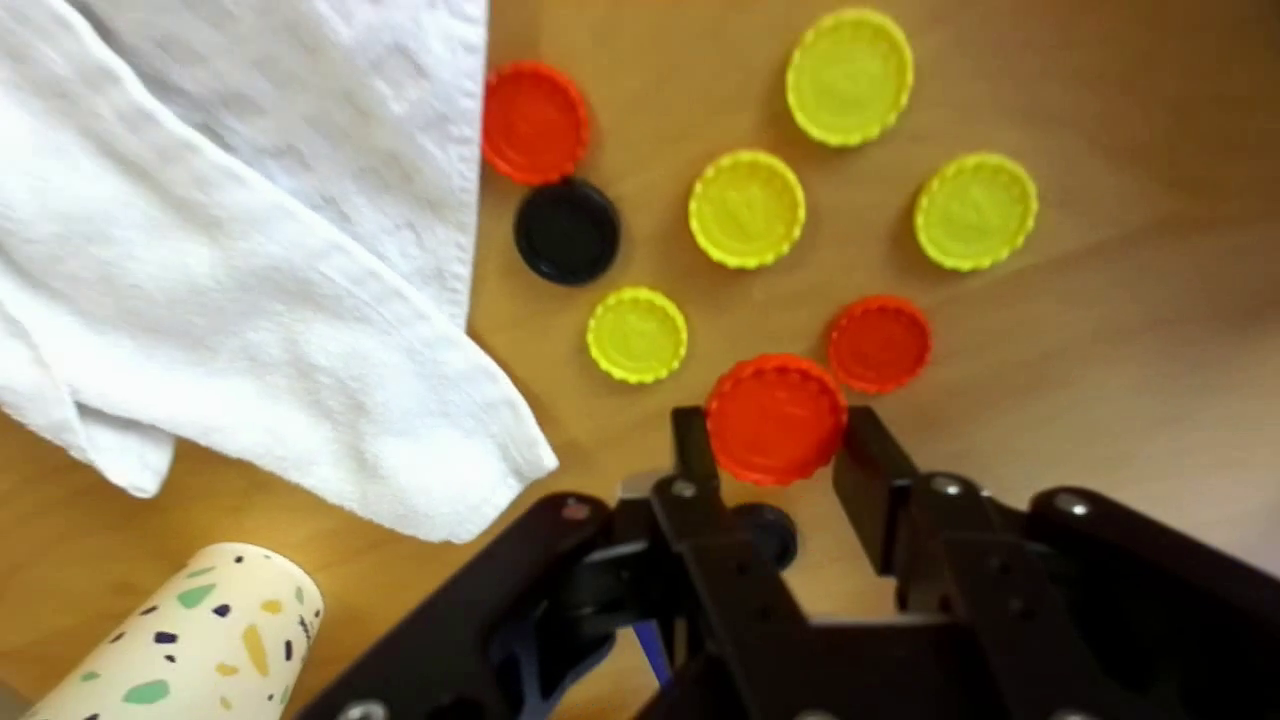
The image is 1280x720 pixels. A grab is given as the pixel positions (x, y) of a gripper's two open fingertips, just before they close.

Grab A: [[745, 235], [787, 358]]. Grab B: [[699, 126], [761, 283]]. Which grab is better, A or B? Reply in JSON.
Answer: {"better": "B", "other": "finger_hits_object"}

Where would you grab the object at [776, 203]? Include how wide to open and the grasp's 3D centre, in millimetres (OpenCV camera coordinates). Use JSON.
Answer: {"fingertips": [[653, 215], [842, 192]], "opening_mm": 54, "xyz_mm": [29, -46, 210]}

